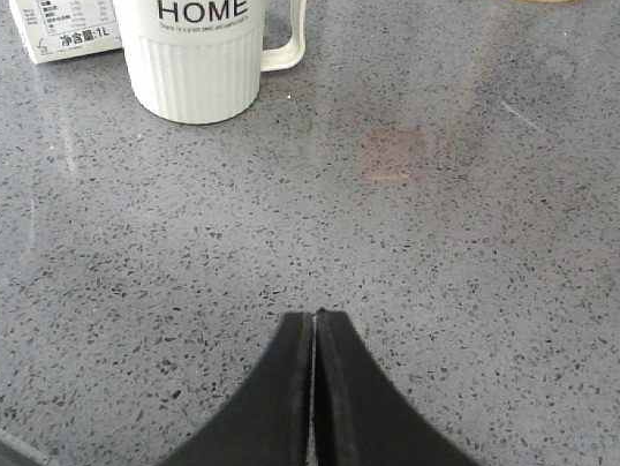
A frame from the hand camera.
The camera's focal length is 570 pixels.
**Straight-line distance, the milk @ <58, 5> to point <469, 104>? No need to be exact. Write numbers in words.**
Two hundred fifty-four millimetres

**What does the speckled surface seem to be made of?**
Polished stone

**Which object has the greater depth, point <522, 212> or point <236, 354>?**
Point <522, 212>

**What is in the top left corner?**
A carton with printed text

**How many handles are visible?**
One

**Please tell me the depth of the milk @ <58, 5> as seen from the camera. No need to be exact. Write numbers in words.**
Three hundred fifteen millimetres

